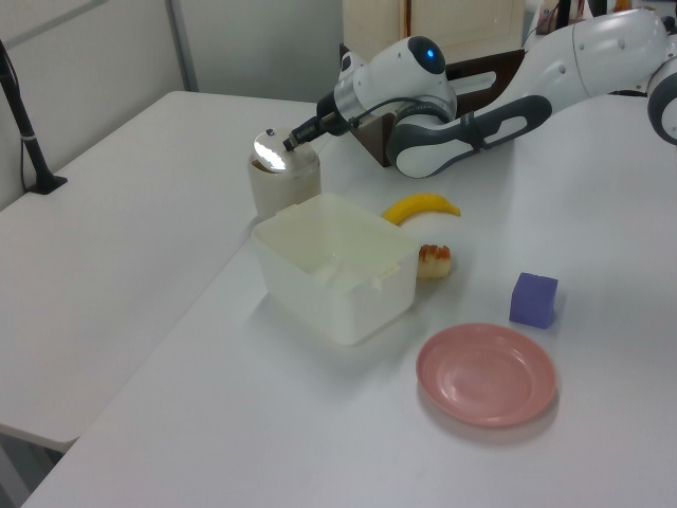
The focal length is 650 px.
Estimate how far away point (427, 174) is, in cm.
104.2
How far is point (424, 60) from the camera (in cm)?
99.0
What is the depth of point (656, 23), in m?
0.868
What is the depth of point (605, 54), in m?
0.883
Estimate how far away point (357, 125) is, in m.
1.094
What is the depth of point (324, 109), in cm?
112.4
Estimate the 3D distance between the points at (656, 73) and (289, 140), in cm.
62.8
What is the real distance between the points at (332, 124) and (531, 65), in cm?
35.0
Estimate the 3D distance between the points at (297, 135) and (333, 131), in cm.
6.5
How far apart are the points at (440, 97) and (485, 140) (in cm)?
12.2
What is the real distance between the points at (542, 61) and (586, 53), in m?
0.060
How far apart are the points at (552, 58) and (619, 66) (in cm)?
8.9
